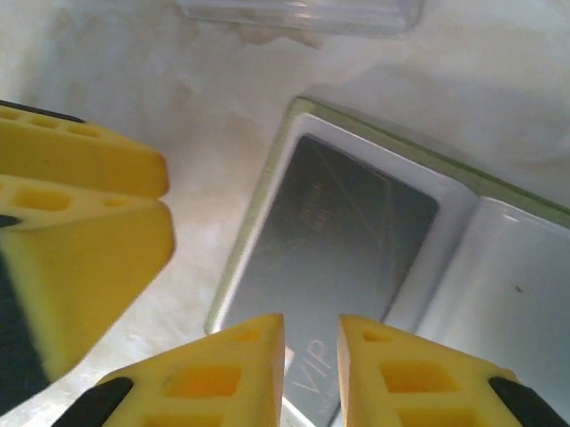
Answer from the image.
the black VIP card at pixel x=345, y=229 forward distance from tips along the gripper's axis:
1.9 inches
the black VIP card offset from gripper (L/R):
0.5 inches to the right
